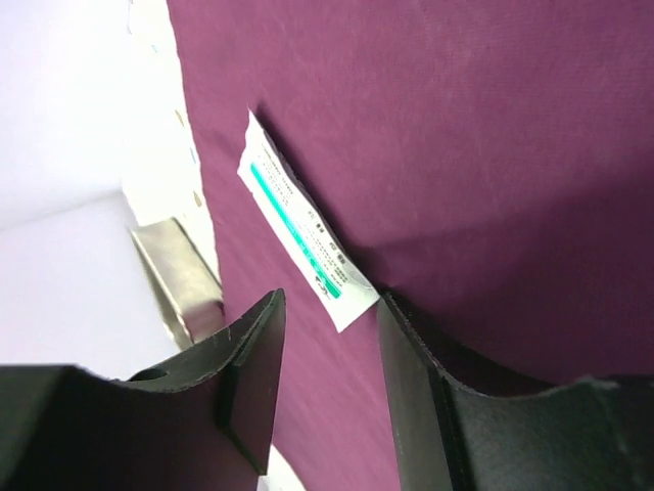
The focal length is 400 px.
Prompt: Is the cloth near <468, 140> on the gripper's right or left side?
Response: Right.

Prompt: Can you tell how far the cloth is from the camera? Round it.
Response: 9 cm.

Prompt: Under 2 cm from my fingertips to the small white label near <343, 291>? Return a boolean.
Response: True

